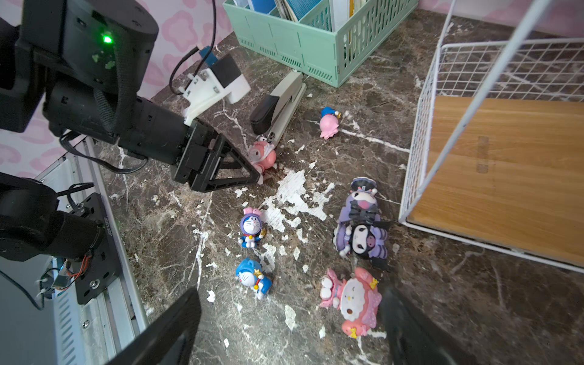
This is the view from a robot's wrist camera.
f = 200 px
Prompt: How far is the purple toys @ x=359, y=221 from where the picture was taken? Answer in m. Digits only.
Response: 0.244

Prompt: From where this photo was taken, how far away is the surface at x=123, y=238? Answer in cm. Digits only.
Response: 35.8

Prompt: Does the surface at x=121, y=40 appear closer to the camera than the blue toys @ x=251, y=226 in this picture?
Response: yep

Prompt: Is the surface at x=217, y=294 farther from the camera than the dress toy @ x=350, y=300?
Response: yep

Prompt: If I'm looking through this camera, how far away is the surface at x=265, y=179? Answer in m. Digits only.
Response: 0.334

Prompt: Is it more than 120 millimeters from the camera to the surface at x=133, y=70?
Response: yep

